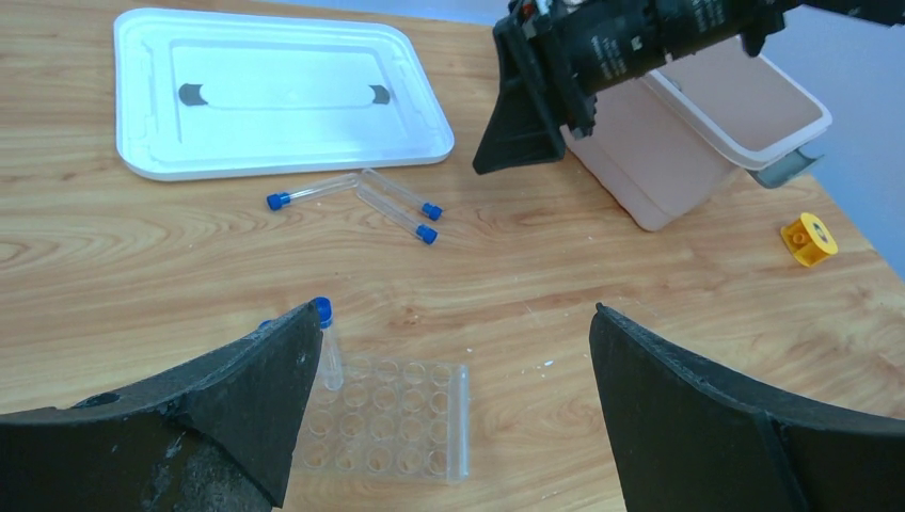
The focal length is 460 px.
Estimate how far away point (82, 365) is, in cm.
28.9
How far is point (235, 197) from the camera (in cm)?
38.6
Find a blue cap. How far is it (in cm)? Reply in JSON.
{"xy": [278, 200], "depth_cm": 38.7}
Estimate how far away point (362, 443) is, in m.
0.310
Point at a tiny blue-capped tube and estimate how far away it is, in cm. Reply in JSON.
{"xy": [381, 184], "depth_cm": 44.0}
